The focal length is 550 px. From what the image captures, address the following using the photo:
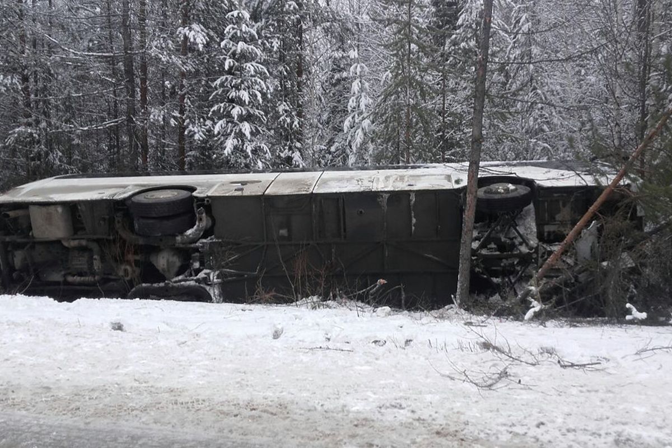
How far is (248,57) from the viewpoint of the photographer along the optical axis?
62.9ft

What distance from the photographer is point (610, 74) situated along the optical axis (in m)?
13.0

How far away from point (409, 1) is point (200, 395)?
51.8ft

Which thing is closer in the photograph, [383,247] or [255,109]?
[383,247]

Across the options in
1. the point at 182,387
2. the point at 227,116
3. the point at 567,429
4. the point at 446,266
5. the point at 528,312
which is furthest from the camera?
the point at 227,116

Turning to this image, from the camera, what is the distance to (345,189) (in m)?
10.1

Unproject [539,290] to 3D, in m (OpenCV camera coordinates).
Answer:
(3.03, 0.99, 8.16)

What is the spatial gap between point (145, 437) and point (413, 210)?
7.13m

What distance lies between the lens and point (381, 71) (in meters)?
25.5

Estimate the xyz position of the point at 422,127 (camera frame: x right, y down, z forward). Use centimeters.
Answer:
(305, -341, 1931)

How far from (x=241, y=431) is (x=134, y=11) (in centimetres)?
1760

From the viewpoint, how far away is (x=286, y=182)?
425 inches

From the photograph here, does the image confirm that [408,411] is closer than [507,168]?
Yes

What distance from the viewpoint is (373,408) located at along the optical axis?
3.80 meters

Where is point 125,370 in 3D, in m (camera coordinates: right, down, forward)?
(-1.77, 1.23, 4.59)

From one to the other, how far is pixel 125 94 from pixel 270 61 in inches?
226

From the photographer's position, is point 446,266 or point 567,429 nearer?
point 567,429

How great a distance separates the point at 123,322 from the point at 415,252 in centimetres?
550

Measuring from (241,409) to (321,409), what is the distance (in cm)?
56

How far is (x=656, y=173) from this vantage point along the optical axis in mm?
8016

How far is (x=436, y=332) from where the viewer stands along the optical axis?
5.65 metres

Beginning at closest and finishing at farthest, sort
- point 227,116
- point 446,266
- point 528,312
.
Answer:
1. point 528,312
2. point 446,266
3. point 227,116

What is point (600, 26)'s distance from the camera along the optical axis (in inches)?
611
